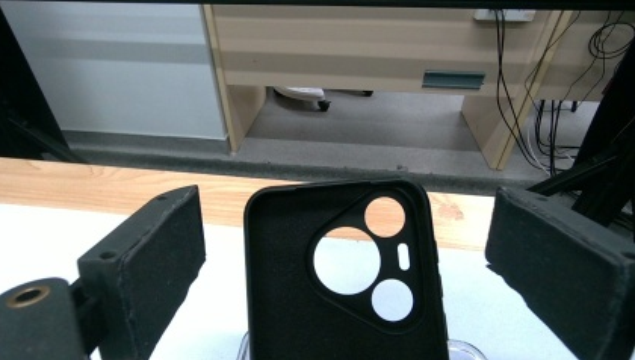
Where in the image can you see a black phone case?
[343,277]

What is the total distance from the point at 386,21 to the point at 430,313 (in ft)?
3.82

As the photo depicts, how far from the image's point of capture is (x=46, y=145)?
4.031 ft

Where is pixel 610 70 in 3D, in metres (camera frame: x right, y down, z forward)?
(0.987, -0.370, 1.110)

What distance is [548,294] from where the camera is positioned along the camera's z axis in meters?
0.08

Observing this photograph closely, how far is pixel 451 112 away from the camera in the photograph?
6.164 feet

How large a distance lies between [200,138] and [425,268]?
1.49 meters

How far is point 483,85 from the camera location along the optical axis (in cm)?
120.4

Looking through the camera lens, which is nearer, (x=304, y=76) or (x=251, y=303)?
(x=251, y=303)

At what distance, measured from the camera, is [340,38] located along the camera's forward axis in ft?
3.85

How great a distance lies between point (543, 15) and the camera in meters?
1.04

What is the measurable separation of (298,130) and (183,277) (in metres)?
1.65

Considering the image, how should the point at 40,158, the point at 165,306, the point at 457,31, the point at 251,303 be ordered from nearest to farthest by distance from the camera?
1. the point at 165,306
2. the point at 251,303
3. the point at 457,31
4. the point at 40,158

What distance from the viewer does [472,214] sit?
0.32 m

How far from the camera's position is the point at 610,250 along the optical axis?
64mm

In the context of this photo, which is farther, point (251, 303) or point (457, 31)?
point (457, 31)

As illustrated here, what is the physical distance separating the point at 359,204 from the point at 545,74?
133.0 cm

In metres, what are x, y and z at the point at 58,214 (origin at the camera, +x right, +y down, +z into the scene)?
(-0.242, 0.032, 0.301)
